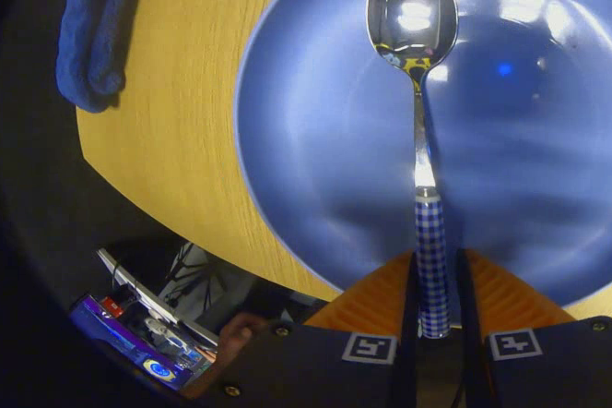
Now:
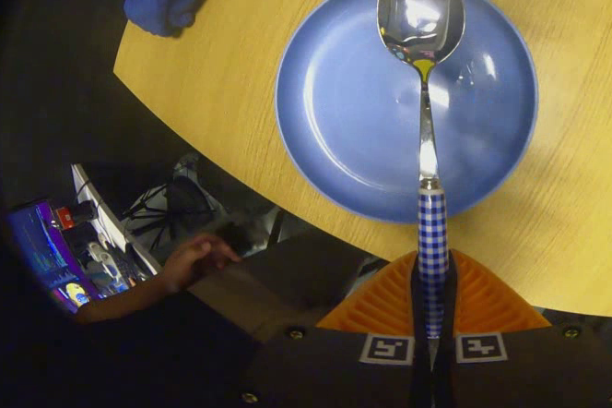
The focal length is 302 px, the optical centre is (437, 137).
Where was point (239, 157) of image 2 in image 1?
[248, 253]
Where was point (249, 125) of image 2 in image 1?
[240, 212]
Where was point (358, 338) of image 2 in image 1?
on the gripper
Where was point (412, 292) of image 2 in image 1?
on the gripper
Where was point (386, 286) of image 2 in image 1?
on the gripper
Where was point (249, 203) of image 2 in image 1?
hidden
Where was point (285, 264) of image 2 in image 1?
hidden
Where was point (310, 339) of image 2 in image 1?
on the gripper
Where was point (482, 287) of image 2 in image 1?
on the gripper
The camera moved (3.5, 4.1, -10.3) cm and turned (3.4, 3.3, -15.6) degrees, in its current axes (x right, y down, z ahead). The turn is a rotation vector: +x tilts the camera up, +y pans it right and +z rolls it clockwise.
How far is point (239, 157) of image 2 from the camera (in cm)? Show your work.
Match in image 1: (248, 253)
Lens distortion: too large to triangulate
Depth by eye ≈ 26.0 cm
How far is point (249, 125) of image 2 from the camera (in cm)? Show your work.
Match in image 1: (240, 212)
Lens distortion: too large to triangulate
Depth by eye ≈ 25.2 cm
